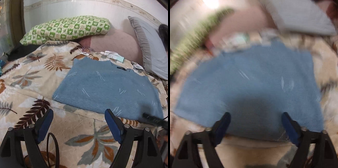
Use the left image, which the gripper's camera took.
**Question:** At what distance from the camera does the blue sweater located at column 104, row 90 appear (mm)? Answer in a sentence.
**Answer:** The depth of the blue sweater located at column 104, row 90 is 294 millimeters.

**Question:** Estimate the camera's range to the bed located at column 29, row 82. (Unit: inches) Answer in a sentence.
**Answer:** The bed located at column 29, row 82 is at a depth of 10.8 inches.

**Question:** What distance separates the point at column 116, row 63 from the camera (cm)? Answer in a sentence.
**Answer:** The camera sees the point at column 116, row 63 at a depth of 47.2 centimeters.

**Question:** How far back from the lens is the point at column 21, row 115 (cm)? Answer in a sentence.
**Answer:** Measured from the camera, the point at column 21, row 115 is 17.6 centimeters away.

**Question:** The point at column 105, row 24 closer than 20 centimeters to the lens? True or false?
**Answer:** false

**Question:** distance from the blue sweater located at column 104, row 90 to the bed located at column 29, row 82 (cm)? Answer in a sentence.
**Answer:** Measured point to point, the blue sweater located at column 104, row 90 and the bed located at column 29, row 82 are 30.6 centimeters apart.

